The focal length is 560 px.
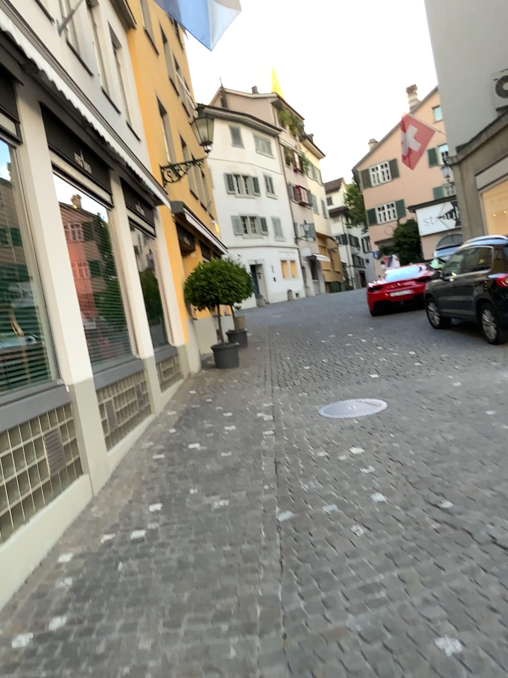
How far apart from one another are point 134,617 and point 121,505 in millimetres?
1574

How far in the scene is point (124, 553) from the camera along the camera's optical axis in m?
3.37

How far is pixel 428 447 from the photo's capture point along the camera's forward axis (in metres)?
4.37

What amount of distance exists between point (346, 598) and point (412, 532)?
0.71m

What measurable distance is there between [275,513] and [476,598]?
147 cm

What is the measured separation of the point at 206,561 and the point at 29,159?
335 cm

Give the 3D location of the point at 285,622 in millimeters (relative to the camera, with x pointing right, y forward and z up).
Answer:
(144, 2449, -1272)

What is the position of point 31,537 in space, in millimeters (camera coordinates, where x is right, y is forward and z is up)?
(-1311, 3318, -1221)

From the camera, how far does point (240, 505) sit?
383cm

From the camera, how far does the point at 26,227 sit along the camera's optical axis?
14.7 ft

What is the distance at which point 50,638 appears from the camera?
8.40ft

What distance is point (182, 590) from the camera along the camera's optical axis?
2.85 metres

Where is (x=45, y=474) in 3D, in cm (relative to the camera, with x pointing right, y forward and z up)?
(-142, 382, -97)

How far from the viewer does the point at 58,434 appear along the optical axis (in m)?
4.09

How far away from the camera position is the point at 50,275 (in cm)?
454

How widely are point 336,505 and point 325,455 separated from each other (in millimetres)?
1011

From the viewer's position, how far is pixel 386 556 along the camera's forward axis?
2867 mm
